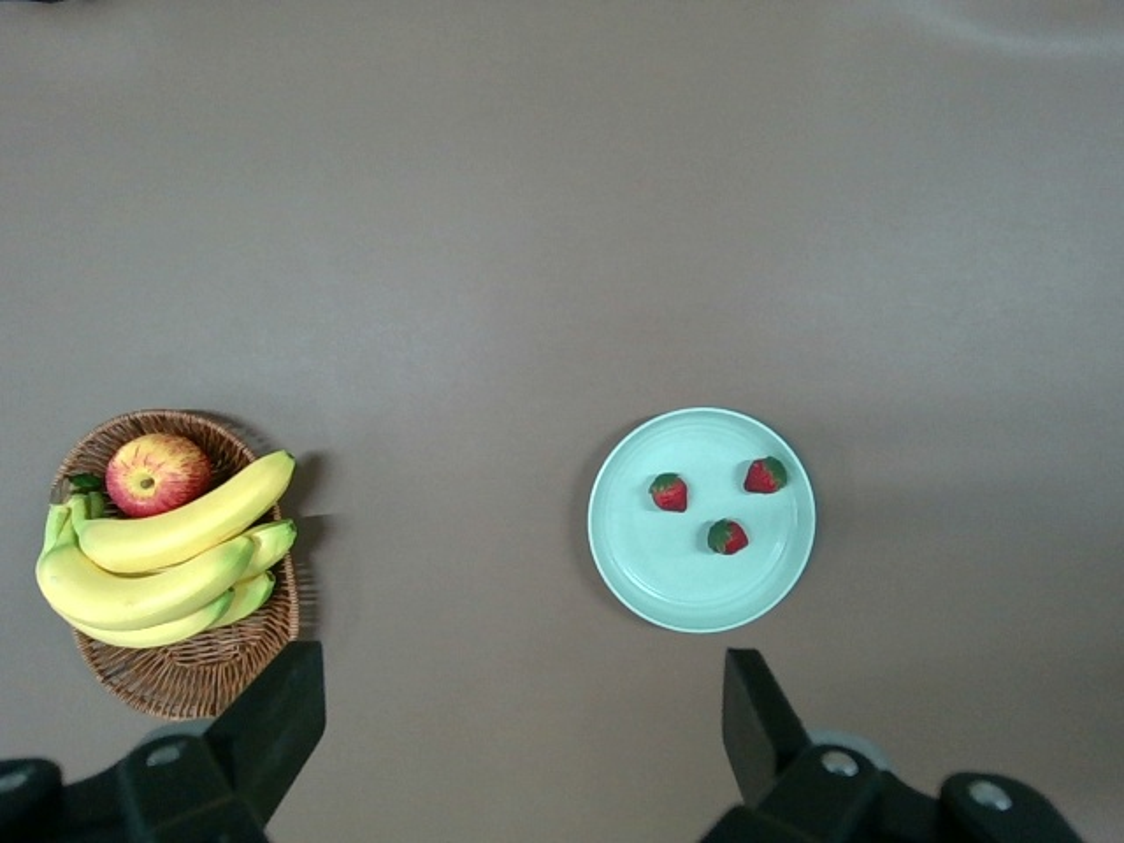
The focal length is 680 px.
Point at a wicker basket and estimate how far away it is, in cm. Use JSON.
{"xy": [188, 680], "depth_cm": 61.9}
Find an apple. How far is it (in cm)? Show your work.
Pixel: (158, 473)
Opposite edges: (139, 438), (174, 509)
Apparent size = √((174 - 139)² + (509 - 438)²) = 79 px
Physical size ≈ 6.5 cm
Depth = focal length · physical size / apparent size = 680 · 6.5 / 79 = 55.9 cm
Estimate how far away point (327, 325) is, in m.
0.61
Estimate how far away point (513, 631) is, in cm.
62.7
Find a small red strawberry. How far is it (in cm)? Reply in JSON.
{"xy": [670, 490], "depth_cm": 58.5}
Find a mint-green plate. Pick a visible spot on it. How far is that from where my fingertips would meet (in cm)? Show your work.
Where the fingertips would meet: at (524, 686), depth ≈ 16.4 cm
Mint-green plate: at (654, 557), depth ≈ 61.5 cm
Forward = object depth - fingertip depth = 61.5 - 16.4 = 45.1 cm
Right of the fingertips ≈ 8.9 cm
Down from the fingertips ≈ 5.4 cm
Distance = √(forward² + right² + down²) = √(45.1² + 8.9² + 5.4²) = 46.3 cm
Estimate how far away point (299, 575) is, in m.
0.62
